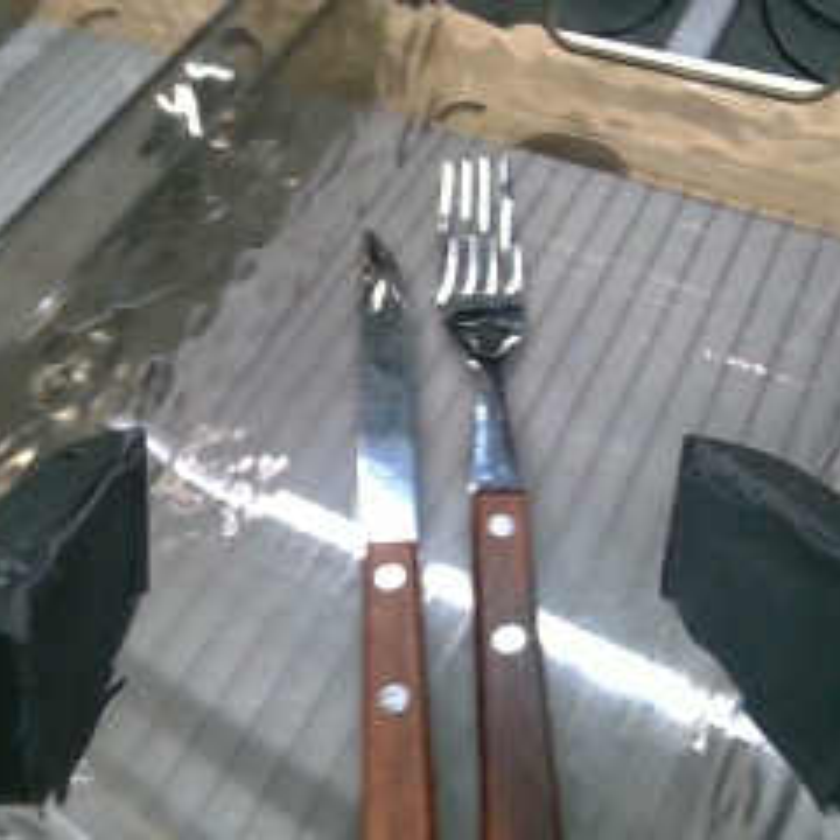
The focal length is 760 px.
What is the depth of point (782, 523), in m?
0.076
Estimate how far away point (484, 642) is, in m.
0.171
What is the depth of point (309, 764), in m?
0.170
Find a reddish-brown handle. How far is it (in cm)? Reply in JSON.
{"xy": [397, 719], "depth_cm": 16.1}
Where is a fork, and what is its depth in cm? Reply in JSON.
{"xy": [477, 295], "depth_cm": 22.8}
